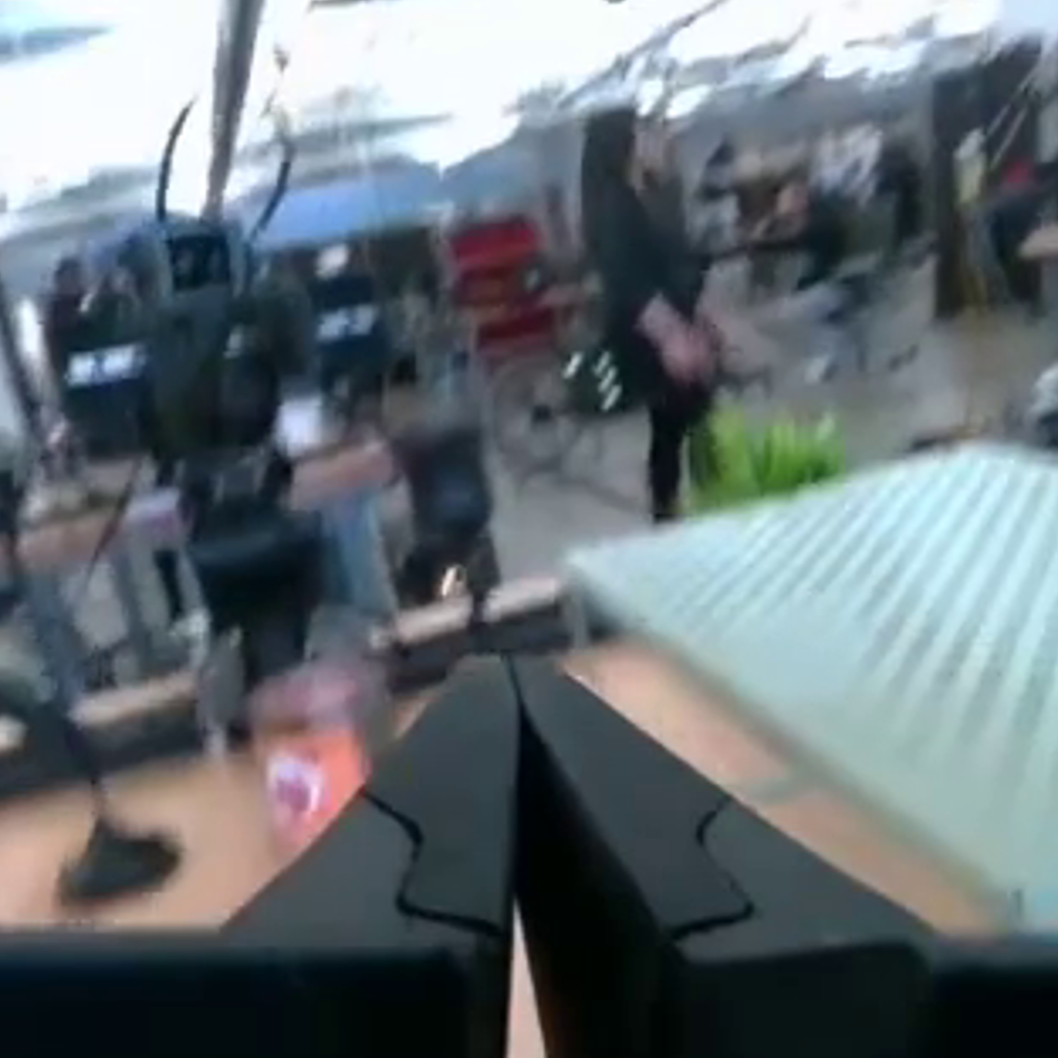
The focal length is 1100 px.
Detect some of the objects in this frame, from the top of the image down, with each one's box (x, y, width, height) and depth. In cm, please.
green plant: [690, 409, 155, 105]; 61.2 cm
black round stand base: [57, 818, 122, 91]; 58.9 cm

